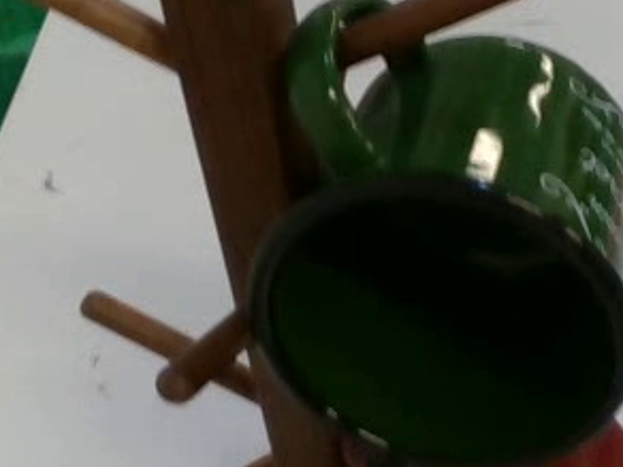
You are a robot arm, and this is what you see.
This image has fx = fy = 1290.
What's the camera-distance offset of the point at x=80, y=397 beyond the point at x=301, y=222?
31.1 centimetres behind.
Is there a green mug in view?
yep
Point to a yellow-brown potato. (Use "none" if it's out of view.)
none
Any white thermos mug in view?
nope
